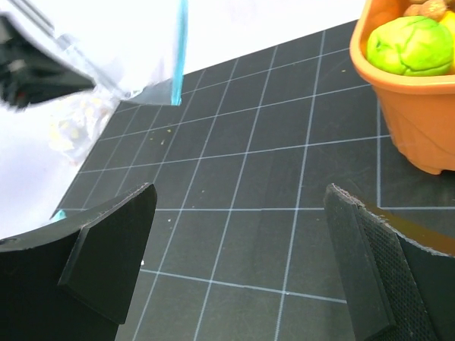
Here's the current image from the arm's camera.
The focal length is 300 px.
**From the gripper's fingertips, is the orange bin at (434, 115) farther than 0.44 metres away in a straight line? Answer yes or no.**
no

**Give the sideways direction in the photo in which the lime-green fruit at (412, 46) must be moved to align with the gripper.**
left

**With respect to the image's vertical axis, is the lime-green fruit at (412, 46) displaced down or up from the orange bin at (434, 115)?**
up

